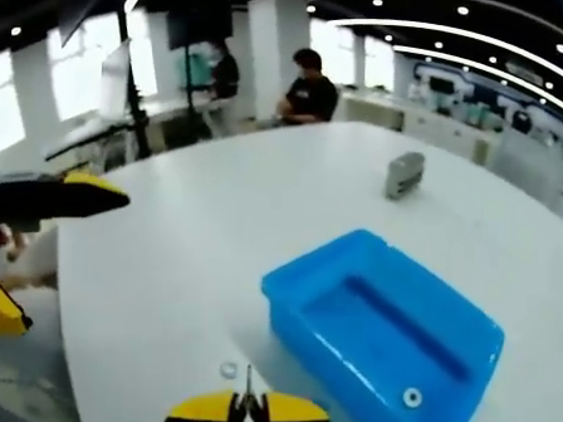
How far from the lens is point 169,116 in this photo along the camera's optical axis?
1.784 m

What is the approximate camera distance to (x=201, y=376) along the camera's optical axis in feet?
0.531

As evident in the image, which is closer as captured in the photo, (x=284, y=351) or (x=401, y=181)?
(x=284, y=351)

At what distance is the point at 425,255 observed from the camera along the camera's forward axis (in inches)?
11.97

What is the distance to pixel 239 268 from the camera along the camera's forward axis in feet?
0.891

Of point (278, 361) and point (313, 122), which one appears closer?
point (278, 361)

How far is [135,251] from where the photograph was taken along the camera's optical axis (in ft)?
0.953

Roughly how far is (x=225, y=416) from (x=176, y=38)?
2.066 m

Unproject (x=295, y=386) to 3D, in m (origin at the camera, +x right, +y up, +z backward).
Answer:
(0.014, -0.123, -0.160)

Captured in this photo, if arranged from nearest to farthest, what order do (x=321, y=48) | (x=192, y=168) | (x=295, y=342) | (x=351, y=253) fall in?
(x=295, y=342) < (x=351, y=253) < (x=192, y=168) < (x=321, y=48)

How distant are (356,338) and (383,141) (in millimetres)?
785

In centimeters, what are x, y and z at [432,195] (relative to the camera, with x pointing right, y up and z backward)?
(30.5, 4.4, -47.7)

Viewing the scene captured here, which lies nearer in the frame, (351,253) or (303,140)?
(351,253)

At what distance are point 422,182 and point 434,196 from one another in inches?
2.66

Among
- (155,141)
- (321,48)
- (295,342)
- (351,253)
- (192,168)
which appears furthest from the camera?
(321,48)

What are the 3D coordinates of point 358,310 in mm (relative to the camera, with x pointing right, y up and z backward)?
(72, -87, -222)

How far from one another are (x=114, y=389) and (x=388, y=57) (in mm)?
7113

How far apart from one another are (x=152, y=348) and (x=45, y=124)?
4.089 meters

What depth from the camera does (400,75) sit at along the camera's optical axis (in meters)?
5.432

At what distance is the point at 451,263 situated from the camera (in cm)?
29.3

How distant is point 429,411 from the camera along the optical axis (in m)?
0.133

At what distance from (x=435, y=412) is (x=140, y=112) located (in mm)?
968

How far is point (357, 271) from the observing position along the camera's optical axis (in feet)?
0.839
